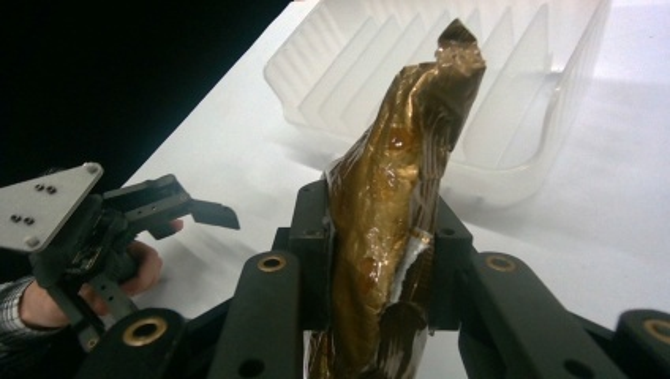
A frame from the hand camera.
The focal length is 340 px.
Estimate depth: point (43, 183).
0.213 metres
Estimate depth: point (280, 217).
0.327 metres
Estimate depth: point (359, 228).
0.074 metres
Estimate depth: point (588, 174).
0.219 metres
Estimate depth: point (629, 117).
0.227 metres
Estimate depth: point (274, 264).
0.074 metres
